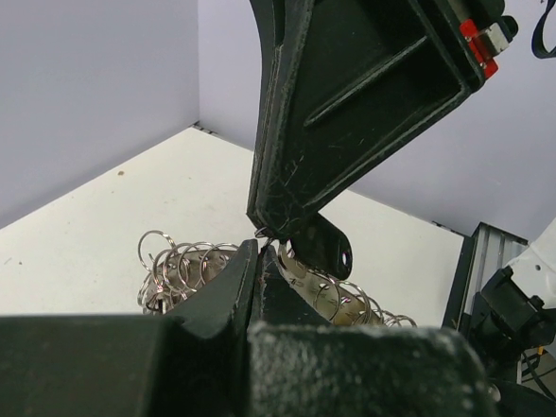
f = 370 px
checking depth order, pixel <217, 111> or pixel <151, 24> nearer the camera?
Pixel <151, 24>.
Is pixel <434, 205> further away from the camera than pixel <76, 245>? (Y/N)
Y.
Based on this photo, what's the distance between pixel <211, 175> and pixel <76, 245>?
308 mm.
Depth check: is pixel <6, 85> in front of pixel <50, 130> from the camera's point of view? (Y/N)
Y.
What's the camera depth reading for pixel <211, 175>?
811 mm.
